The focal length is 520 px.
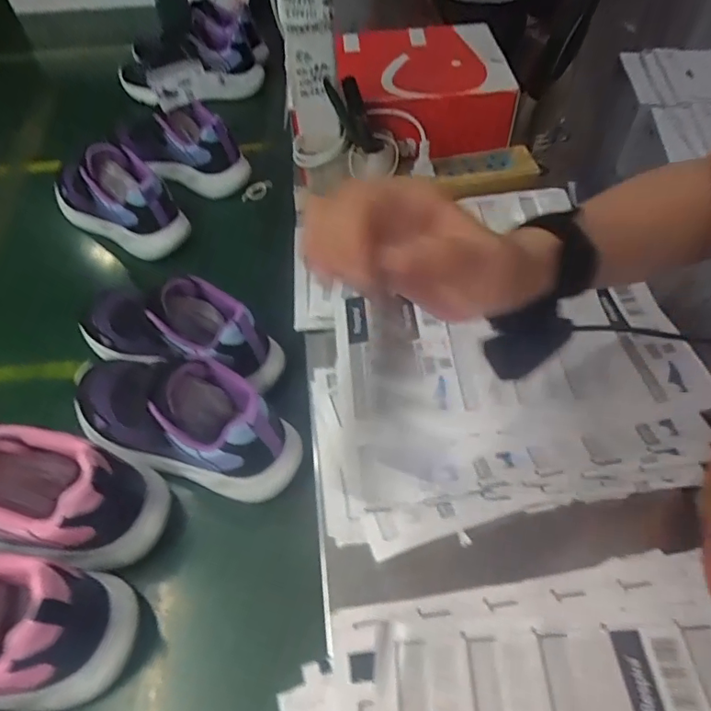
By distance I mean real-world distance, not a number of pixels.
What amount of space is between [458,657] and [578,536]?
13.7 cm

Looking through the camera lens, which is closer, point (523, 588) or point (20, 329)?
point (523, 588)

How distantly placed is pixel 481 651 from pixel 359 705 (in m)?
0.079

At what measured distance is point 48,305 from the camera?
731 mm

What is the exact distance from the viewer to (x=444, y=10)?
3.165ft

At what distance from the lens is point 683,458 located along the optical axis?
375mm

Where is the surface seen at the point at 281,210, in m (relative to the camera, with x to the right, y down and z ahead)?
(-0.089, -0.174, 0.624)

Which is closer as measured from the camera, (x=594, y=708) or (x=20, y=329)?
(x=594, y=708)

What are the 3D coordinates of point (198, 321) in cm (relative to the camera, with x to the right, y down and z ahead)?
(-14.2, -3.0, 47.0)

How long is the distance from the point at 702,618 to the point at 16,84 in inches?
49.75

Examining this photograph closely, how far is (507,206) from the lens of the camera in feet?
1.827

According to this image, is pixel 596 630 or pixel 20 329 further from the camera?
pixel 20 329

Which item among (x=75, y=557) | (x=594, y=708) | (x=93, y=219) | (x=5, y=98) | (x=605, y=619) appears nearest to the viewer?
(x=594, y=708)

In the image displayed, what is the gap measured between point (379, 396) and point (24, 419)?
0.767 metres

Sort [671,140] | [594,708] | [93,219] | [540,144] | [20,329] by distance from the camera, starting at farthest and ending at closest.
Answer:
1. [540,144]
2. [671,140]
3. [20,329]
4. [93,219]
5. [594,708]

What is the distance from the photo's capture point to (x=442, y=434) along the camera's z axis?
399 millimetres

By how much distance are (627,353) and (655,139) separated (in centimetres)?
67.5

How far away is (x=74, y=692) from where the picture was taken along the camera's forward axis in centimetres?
32.5

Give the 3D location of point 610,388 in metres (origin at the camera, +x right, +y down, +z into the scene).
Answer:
(0.201, 0.026, 0.409)

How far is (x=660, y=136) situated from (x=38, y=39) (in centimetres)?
121.0

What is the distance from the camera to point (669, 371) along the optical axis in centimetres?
42.0

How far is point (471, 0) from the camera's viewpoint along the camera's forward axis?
0.944 metres

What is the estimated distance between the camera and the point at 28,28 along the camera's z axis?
1.045 meters
